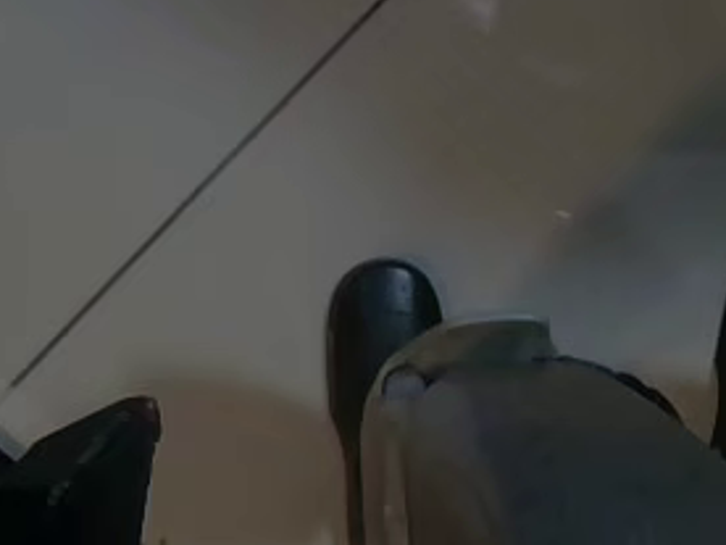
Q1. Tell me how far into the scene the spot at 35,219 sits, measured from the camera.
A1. 0.584 meters

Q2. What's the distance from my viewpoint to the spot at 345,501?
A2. 0.605 meters

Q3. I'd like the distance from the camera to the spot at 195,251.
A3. 0.592 meters

